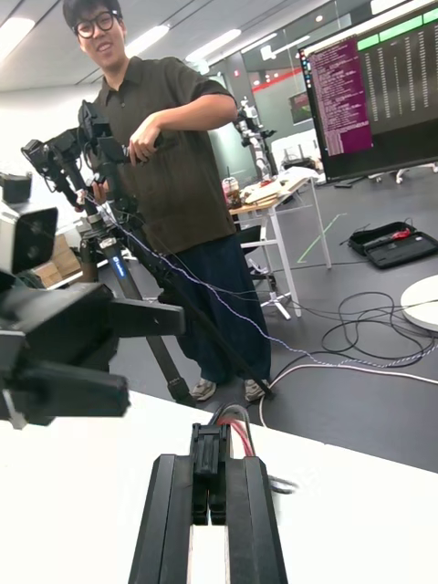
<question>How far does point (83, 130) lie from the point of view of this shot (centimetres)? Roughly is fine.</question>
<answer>85 cm.</answer>
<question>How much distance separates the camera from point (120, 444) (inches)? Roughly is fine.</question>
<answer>24 in.</answer>
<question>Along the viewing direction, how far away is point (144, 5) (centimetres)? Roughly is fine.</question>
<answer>377 cm.</answer>
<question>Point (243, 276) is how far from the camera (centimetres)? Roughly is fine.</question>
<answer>146 cm.</answer>
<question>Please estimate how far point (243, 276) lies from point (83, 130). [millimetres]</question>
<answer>815 mm.</answer>
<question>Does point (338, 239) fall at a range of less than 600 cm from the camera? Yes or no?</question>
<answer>Yes.</answer>
